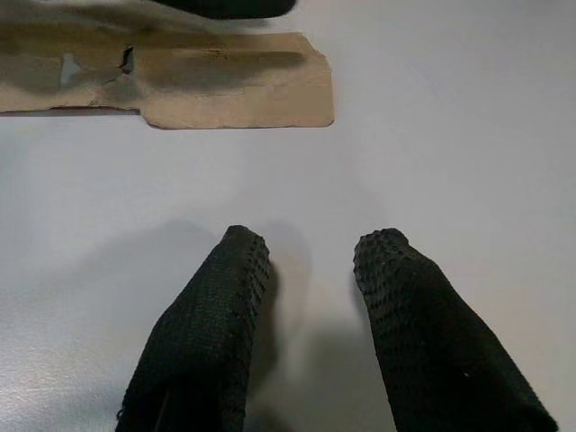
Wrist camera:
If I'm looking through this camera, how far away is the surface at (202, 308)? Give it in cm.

roughly 6.5 cm

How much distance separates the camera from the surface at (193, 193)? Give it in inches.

roughly 5.0 in

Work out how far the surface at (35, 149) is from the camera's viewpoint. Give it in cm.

roughly 12.3 cm

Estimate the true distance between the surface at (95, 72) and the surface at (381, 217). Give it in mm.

roughly 127 mm

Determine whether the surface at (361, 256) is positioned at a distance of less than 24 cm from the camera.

yes

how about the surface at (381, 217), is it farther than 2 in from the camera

yes

